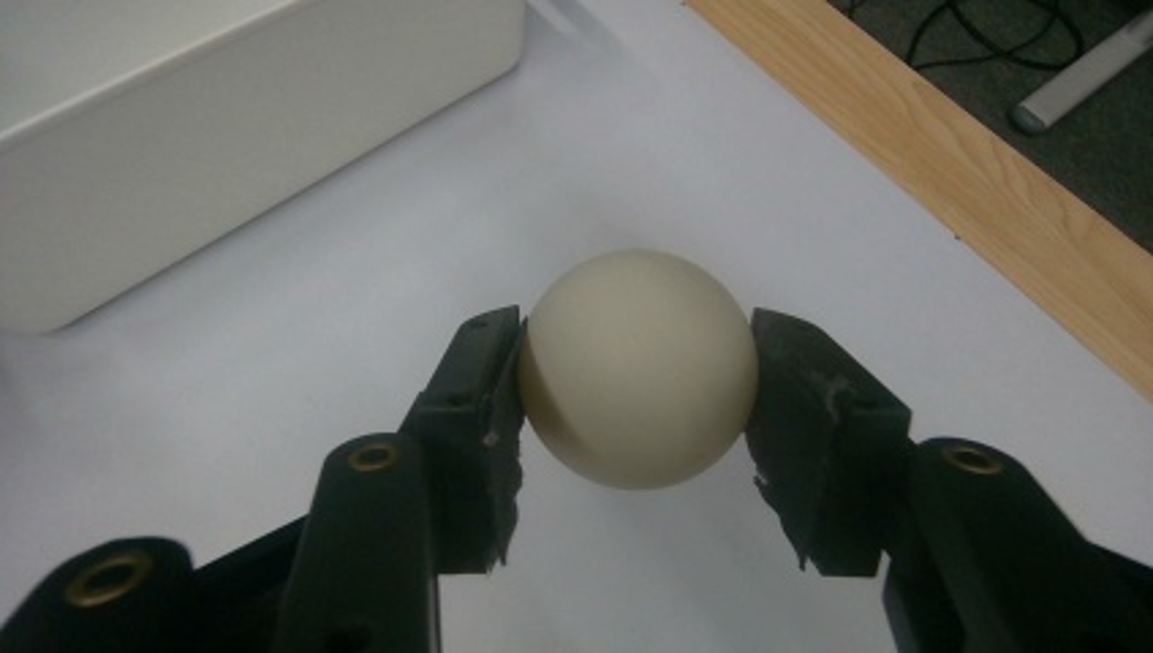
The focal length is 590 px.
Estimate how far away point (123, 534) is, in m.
0.223
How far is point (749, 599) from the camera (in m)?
0.225
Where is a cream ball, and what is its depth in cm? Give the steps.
Position in the image: (640, 368)
Edges: (523, 370), (757, 370)
Size in pixels = 757 - 523 = 234 px
Real size ~ 3.7 cm
Depth = focal length * real size / size in pixels = 590 * 3.7 / 234 = 9.3 cm
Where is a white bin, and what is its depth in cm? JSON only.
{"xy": [205, 123], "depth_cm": 21.3}
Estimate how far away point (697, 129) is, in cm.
30.8
